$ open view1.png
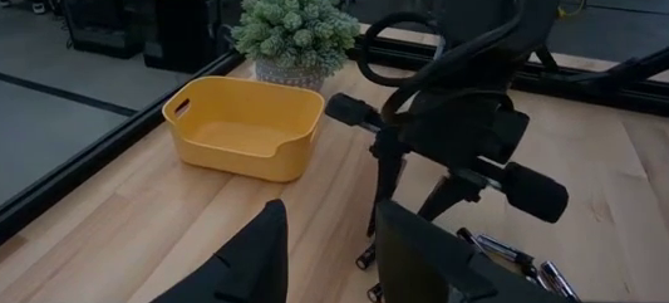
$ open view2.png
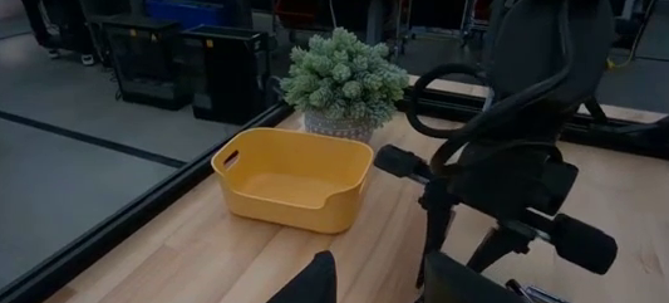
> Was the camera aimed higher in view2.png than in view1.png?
yes
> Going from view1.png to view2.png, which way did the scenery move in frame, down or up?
down
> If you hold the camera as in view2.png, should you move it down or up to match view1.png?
down
